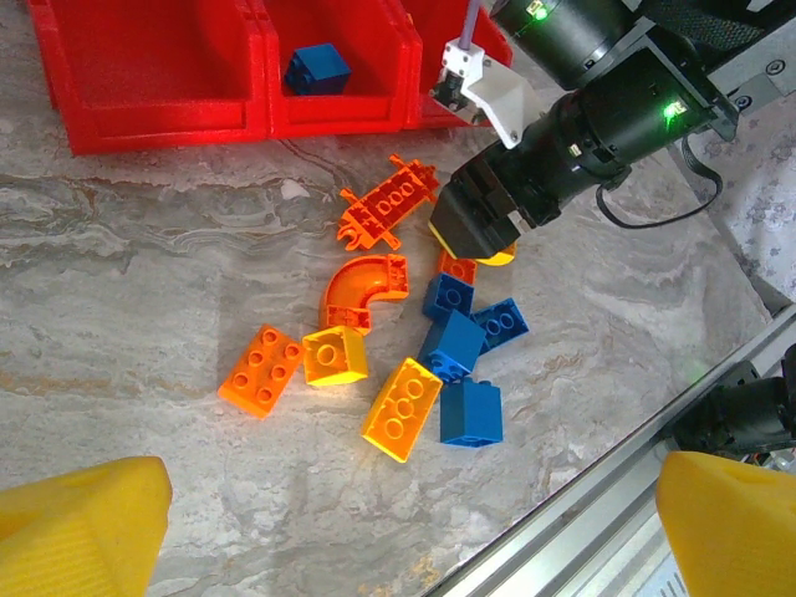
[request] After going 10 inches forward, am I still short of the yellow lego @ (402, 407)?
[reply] No.
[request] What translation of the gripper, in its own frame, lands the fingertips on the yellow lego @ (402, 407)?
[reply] Left 0.2 inches, down 5.3 inches and forward 7.7 inches.
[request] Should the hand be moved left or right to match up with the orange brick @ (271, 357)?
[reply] left
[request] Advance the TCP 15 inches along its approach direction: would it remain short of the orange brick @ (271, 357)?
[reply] No.
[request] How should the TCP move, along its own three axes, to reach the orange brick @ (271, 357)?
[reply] Left 3.3 inches, down 3.5 inches and forward 7.2 inches.
